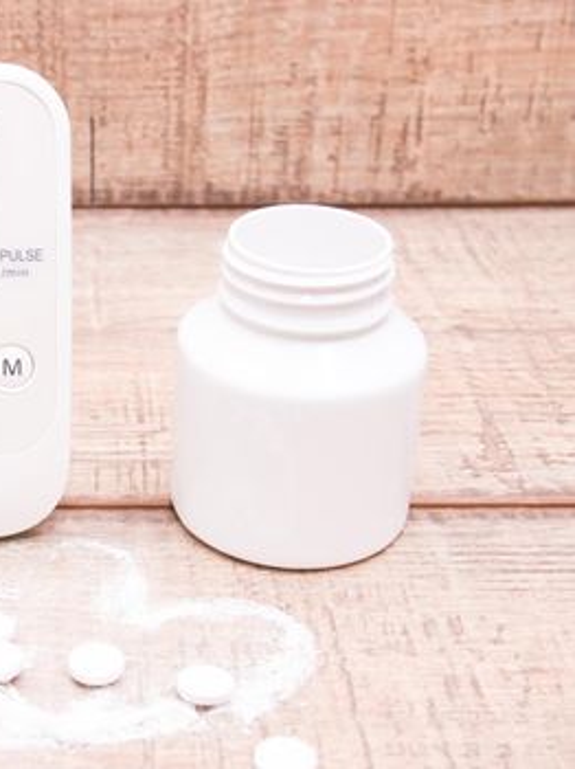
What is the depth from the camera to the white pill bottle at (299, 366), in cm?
63.5
